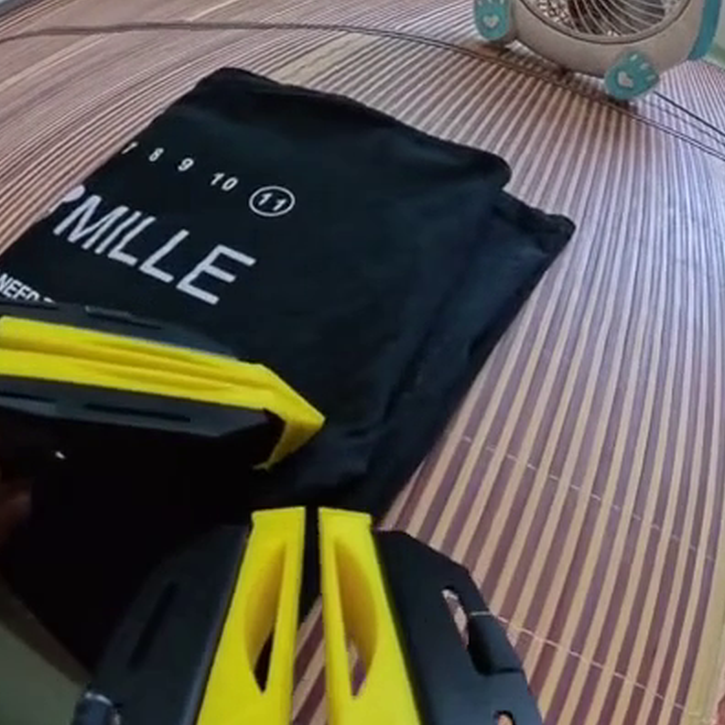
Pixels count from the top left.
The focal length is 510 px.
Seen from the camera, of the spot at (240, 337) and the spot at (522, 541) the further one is the spot at (240, 337).
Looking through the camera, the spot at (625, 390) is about 30.1 centimetres away.
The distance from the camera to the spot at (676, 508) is 24.9 centimetres.
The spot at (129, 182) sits 37.8 centimetres from the camera.
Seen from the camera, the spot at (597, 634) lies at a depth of 20.4 centimetres.
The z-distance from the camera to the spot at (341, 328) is 28.8 centimetres.
